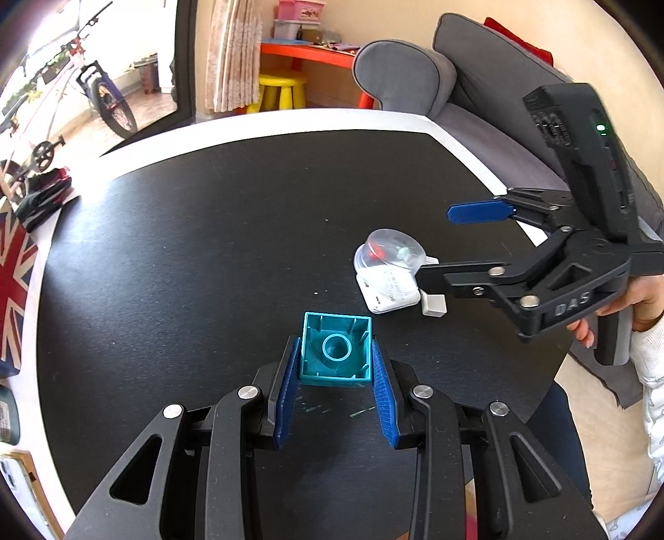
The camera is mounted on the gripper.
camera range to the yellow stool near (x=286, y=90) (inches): 39
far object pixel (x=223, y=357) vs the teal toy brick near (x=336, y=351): pixel (x=223, y=357)
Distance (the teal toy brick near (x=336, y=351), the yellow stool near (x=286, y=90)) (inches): 52
